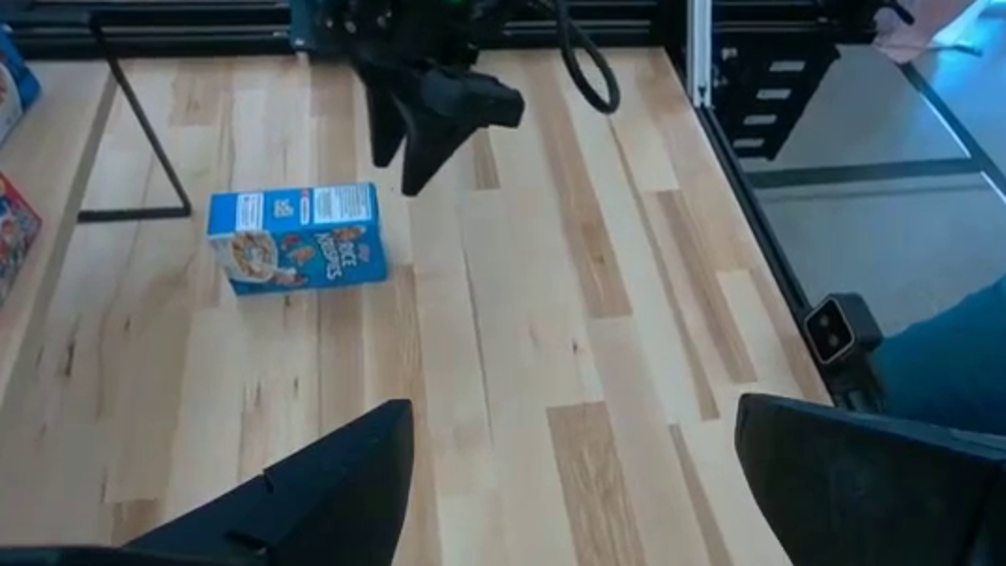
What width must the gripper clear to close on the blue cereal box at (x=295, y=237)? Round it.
3 inches

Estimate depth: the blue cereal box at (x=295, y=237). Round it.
18 inches

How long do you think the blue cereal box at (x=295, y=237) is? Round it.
5 inches

